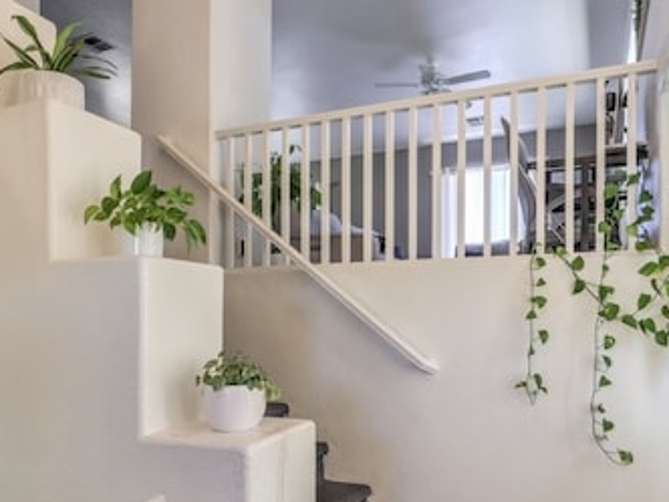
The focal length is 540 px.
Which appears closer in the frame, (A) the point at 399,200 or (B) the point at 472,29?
(B) the point at 472,29

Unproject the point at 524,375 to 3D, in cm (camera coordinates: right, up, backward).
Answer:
(84, -55, -228)

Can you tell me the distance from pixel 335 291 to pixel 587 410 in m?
1.22

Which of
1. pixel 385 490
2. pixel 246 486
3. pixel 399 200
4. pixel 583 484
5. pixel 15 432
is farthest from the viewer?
pixel 399 200

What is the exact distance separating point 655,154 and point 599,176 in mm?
257

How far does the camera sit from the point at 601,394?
7.01ft

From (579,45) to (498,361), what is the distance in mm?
4026

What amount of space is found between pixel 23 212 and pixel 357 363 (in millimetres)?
1537

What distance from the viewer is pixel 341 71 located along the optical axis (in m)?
5.73

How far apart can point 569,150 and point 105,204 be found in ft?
6.40

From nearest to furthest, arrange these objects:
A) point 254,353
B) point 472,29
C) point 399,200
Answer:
point 254,353 < point 472,29 < point 399,200

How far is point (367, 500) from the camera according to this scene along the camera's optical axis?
2.52 m

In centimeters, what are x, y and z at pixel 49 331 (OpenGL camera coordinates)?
(-84, -25, -167)

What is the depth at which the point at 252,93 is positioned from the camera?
361 cm

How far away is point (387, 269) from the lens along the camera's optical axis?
266 centimetres

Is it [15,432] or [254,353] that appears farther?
[254,353]

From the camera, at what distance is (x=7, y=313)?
1756 mm

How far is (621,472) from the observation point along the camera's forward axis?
2.06 m

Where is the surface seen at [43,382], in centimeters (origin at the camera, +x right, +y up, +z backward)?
(-86, -40, -166)

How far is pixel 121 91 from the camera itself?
20.6ft

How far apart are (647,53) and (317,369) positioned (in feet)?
7.07

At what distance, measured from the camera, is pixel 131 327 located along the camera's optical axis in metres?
1.52
